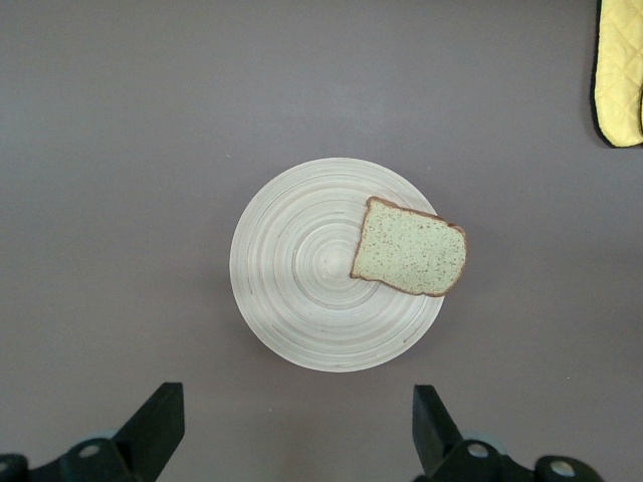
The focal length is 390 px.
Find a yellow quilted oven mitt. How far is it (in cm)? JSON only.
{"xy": [619, 62], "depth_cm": 50.3}
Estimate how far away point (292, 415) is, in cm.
60.4
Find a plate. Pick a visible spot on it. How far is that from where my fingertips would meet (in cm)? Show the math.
Where the fingertips would meet: pixel (300, 392), depth: about 16.4 cm
Plate: pixel (327, 320), depth: about 56.5 cm
Forward = object depth - fingertip depth = 56.5 - 16.4 = 40.1 cm
Right of the fingertips: about 1.4 cm
Down from the fingertips: about 4.7 cm
Total distance = sqrt(forward^2 + right^2 + down^2) = sqrt(40.1^2 + 1.4^2 + 4.7^2) = 40.4 cm
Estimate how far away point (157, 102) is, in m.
0.540
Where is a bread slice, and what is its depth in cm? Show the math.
Location: (412, 251)
Edge pixels: (361, 236), (464, 265)
Size in the image = sqrt((464 - 361)^2 + (265 - 236)^2) = 107 px
Actual size: about 13.8 cm
Distance from the camera = focal length * actual size / size in the image = 390 * 13.8 / 107 = 50.3 cm
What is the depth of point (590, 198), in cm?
54.3
